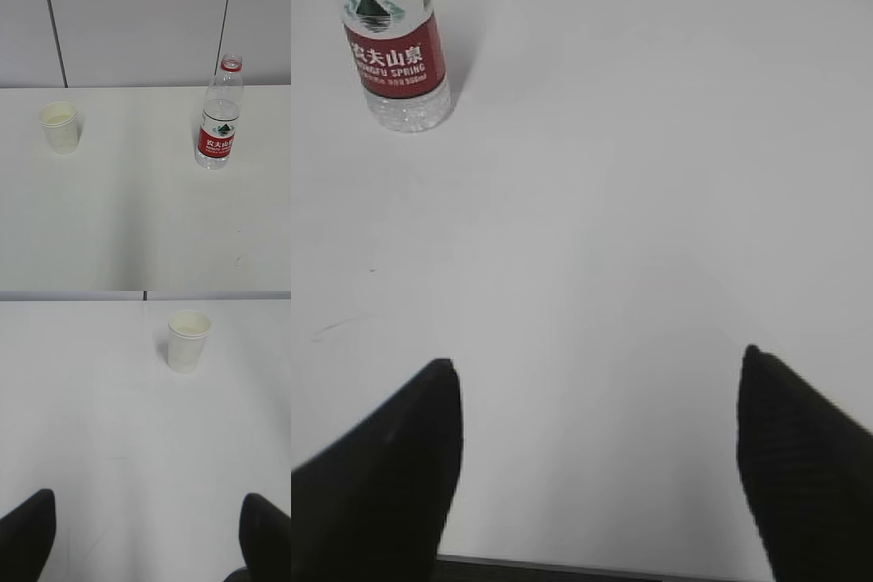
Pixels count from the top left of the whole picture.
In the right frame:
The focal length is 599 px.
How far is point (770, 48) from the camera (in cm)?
58.3
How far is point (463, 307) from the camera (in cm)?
38.8
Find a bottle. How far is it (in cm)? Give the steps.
Position in the image: (393, 61)
Opposite edges: (355, 68), (441, 50)
Apparent size = √((441 − 355)² + (68 − 50)²) = 88 px
Real size ≈ 6.2 cm
Distance from the camera = focal length × real size ÷ apparent size = 599 × 6.2 ÷ 88 = 42.2 cm
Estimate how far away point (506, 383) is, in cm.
35.9
